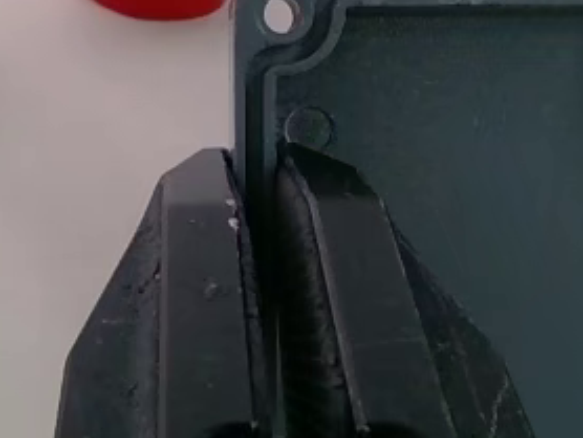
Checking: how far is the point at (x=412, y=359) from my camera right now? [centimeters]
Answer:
6.5 cm
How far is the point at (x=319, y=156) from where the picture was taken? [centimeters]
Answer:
9.0 cm
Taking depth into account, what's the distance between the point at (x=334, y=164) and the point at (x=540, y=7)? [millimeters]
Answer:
33 mm
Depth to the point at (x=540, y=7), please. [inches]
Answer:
3.9 in
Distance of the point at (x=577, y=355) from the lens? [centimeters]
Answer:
11.7 cm
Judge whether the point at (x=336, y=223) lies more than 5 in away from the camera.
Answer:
No
